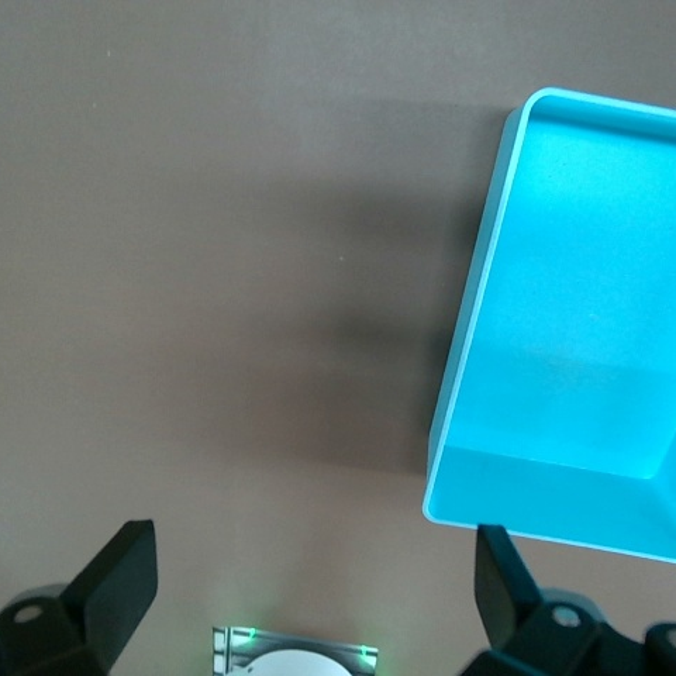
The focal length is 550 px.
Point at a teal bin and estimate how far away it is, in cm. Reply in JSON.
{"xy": [621, 397], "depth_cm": 48.6}
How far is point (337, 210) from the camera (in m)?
0.444
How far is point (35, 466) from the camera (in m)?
0.572
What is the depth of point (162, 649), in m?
0.671
